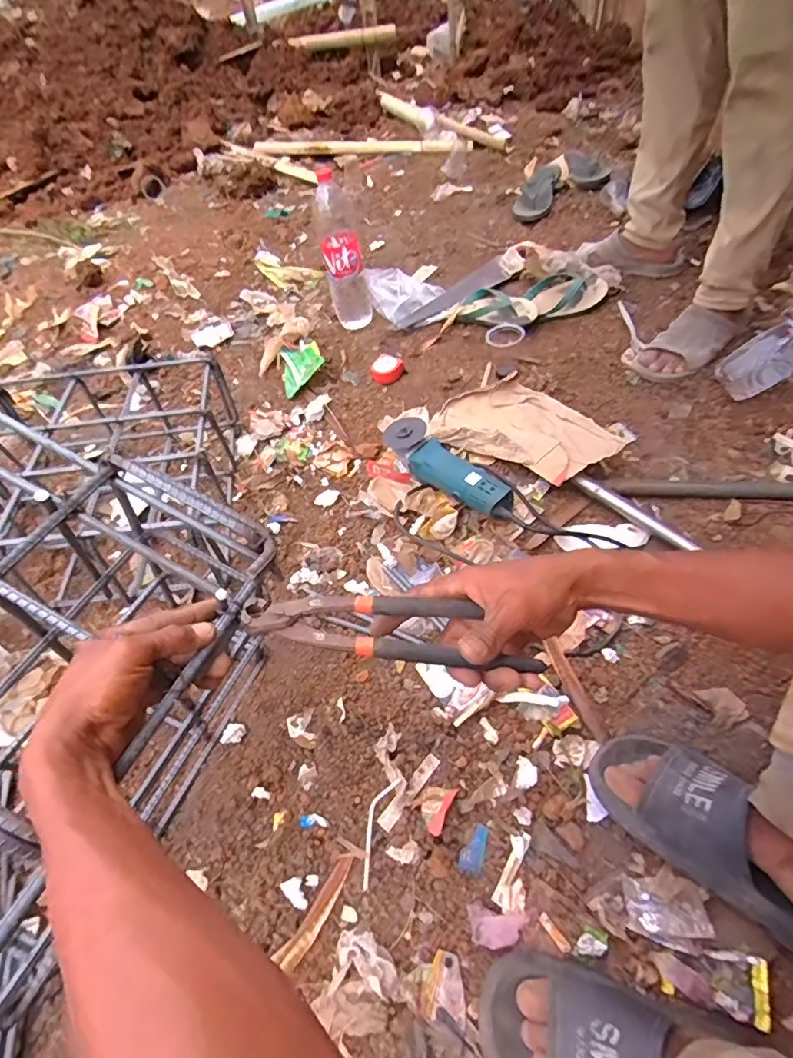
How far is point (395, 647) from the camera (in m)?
0.382
